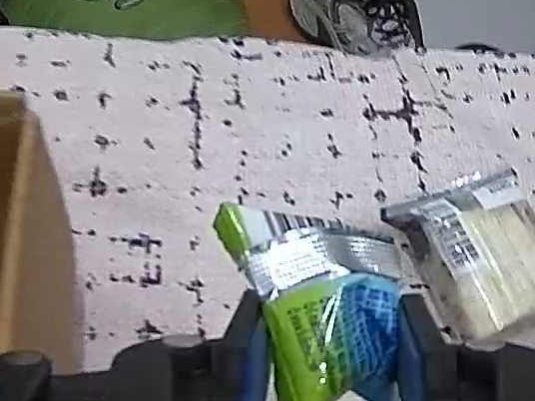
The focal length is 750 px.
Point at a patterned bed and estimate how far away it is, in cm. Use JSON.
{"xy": [242, 146], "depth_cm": 32.2}
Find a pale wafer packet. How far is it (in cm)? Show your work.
Position in the image: (483, 266)
Edges: (446, 190), (524, 334)
Apparent size = √((524 - 446)² + (334 - 190)²) = 164 px
True size ≈ 6.8 cm
Distance = focal length × true size / apparent size = 750 × 6.8 / 164 = 31.1 cm
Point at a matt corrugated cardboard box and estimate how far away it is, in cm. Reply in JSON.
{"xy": [24, 189], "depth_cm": 17.2}
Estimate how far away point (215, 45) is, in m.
0.359
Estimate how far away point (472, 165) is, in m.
0.345
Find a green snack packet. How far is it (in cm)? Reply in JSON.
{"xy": [323, 328], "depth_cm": 13.4}
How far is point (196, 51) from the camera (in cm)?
34.6
